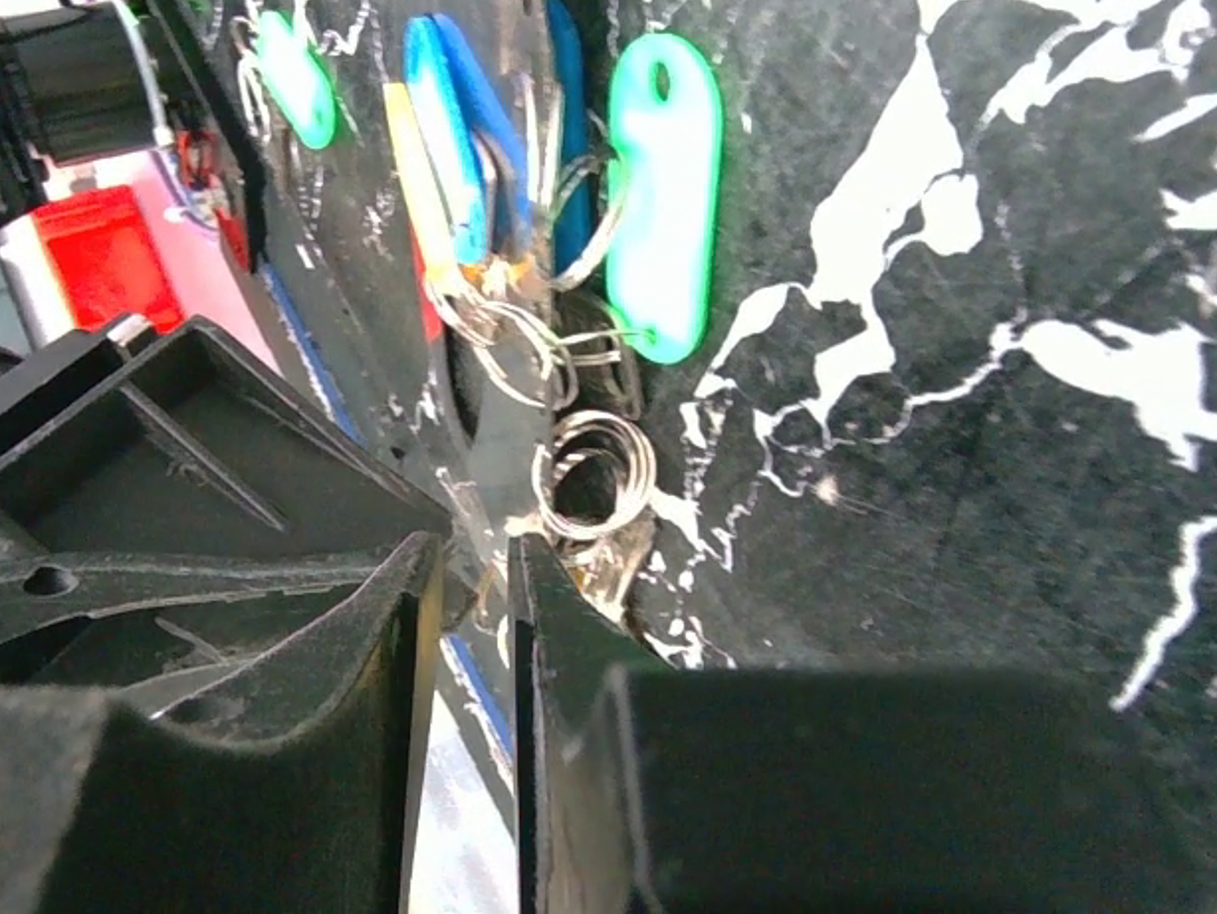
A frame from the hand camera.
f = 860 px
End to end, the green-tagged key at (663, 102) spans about 2 inches.
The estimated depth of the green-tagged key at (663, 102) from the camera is 5 inches.
